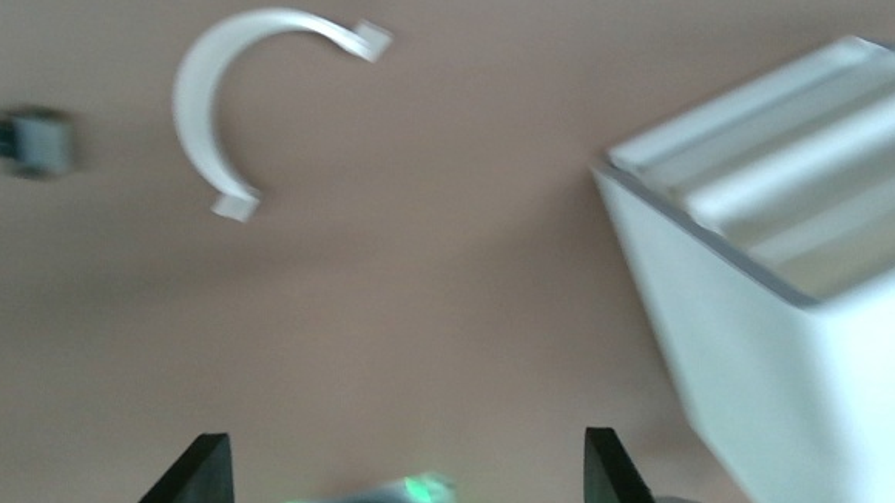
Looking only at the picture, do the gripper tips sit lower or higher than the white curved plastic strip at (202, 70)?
Lower.
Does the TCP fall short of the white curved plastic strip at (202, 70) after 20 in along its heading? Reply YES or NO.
NO.
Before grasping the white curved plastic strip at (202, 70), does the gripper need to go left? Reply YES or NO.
YES.
